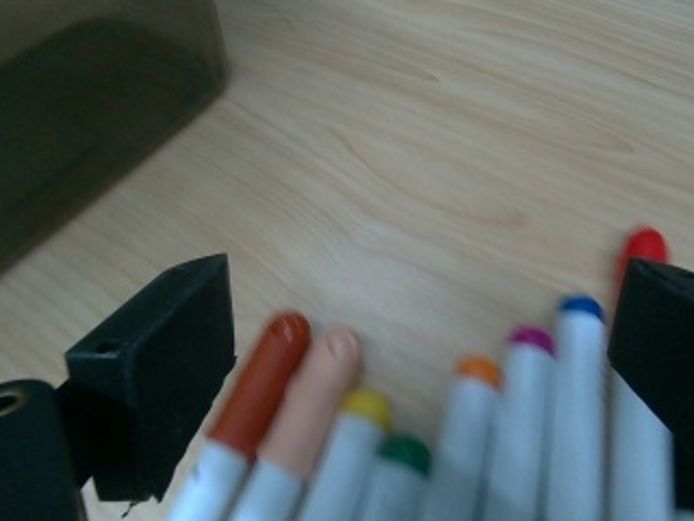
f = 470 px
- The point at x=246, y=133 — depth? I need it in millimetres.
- approximately 227mm
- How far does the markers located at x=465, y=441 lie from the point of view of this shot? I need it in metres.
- approximately 0.132m
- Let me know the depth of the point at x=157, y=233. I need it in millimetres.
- approximately 200mm
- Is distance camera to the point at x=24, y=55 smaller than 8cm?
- no
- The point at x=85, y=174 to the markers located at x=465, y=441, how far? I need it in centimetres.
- approximately 18.1cm
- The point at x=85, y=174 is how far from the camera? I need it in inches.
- approximately 8.0in
